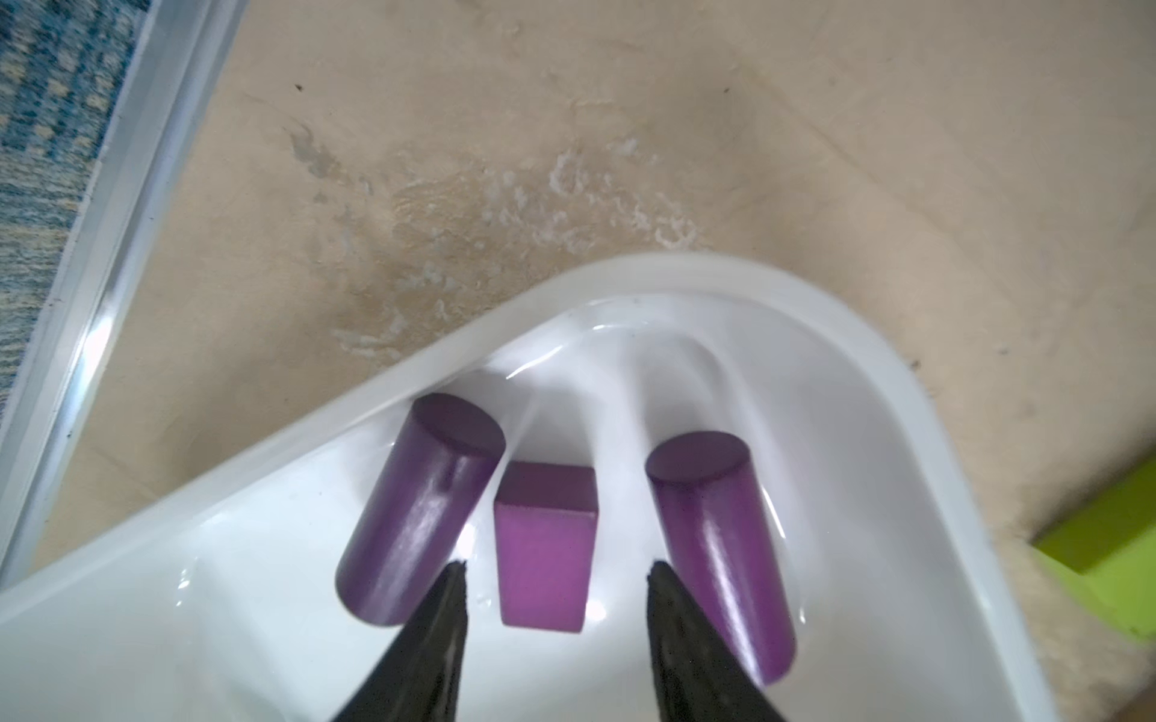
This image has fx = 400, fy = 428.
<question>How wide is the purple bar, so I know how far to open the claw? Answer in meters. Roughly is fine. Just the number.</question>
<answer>0.03</answer>
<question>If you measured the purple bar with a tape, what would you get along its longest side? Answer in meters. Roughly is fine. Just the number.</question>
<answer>0.05</answer>
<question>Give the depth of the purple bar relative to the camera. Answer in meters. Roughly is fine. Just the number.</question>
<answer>0.12</answer>
